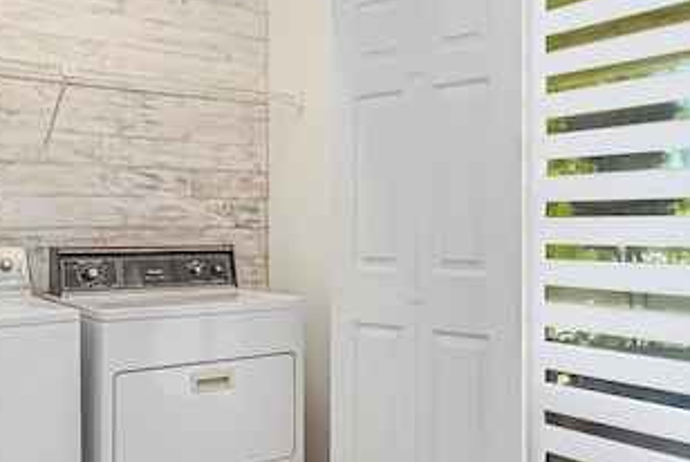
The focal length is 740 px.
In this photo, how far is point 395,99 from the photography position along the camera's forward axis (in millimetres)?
2588

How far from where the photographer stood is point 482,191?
2329mm

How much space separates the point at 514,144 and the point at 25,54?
2037 mm

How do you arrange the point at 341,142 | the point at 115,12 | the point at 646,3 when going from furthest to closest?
1. the point at 115,12
2. the point at 341,142
3. the point at 646,3

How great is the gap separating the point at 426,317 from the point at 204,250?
3.77ft

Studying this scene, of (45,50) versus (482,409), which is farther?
(45,50)

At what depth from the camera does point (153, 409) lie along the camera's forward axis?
2.51 m

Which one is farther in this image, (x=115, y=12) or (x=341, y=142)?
(x=115, y=12)

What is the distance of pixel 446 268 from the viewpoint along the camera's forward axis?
243cm

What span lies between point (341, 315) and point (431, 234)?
0.52 meters

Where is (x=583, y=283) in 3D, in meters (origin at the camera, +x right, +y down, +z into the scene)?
(0.73, 0.16, 2.22)

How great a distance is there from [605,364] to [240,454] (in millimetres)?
1349

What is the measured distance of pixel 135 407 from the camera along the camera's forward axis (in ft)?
8.12

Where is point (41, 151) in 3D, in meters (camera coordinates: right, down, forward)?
(-1.24, -0.33, 3.10)

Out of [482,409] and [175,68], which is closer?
[482,409]

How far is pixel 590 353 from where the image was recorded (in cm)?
219

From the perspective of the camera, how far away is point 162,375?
99.7 inches

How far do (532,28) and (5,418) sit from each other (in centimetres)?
203

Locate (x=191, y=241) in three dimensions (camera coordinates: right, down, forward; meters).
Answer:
(-0.71, 0.05, 3.51)

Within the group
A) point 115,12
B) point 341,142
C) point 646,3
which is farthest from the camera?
point 115,12

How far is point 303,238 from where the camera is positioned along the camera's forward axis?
3554mm

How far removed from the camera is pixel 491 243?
2.31 meters

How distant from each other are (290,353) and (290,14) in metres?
1.71
